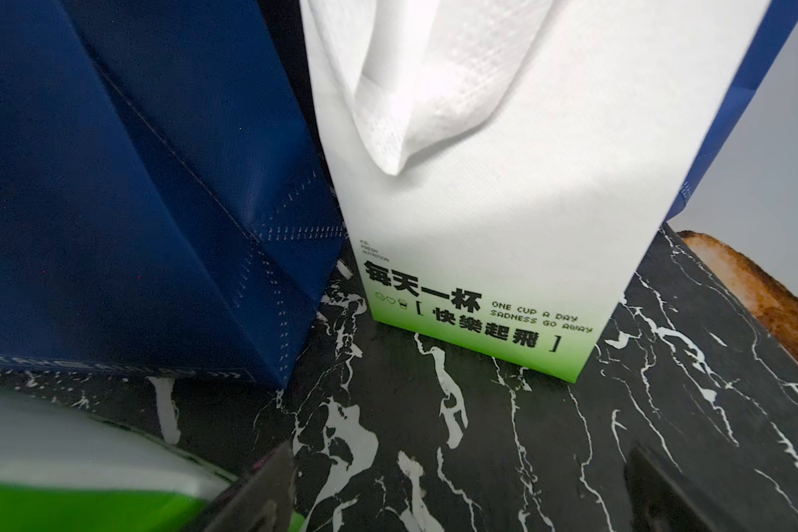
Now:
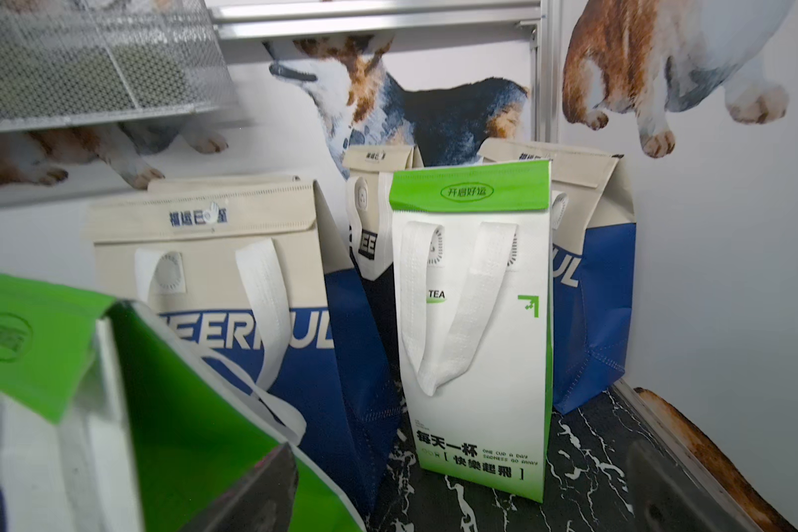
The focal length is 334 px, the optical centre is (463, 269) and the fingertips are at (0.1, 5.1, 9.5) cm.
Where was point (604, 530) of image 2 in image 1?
[670, 426]
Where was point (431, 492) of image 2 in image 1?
[390, 357]
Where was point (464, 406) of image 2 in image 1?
[471, 217]
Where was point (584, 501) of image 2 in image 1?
[637, 382]
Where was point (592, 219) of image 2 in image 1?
out of view
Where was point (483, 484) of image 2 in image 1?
[480, 350]
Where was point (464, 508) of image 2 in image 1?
[445, 385]
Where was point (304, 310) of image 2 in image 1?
out of view
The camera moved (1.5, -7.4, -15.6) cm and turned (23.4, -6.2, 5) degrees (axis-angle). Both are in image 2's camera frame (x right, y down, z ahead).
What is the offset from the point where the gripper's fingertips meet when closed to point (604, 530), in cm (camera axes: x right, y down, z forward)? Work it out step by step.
In image 1: (670, 426)
Lens distortion: small
Corrected for the turn = (670, 426) rotated by (-23.4, 6.2, -5) degrees = (845, 646)
Disparity in x = 845 - 604 = 241 px
Pixels from centre = 845 - 463 = 382 px
Depth = (focal length * move right - pixels from centre * move ahead) / disparity = (334 * 1.5 - 382 * (-15.6)) / 241 = (501 - (-5959.2)) / 241 = 6460.2 / 241 = 26.8 cm
Right of the camera: about 11.4 cm
Down from the camera: about 19.6 cm
From the fingertips = (right, down, depth) - fingertips = (11.4, 19.6, 26.8) - (0.1, 5.1, 9.5) = (11.3, 14.5, 17.3) cm
Between the fingers? no
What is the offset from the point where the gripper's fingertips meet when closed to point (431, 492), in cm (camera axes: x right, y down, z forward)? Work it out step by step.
In image 1: (390, 357)
Lens distortion: small, but non-square pixels can throw off triangulation
Depth: about 31.3 cm
Right of the camera: about -3.0 cm
Down from the camera: about 19.5 cm
From the fingertips = (right, down, depth) - fingertips = (-3.0, 19.5, 31.3) - (0.1, 5.1, 9.5) = (-3.1, 14.4, 21.8) cm
Between the fingers? no
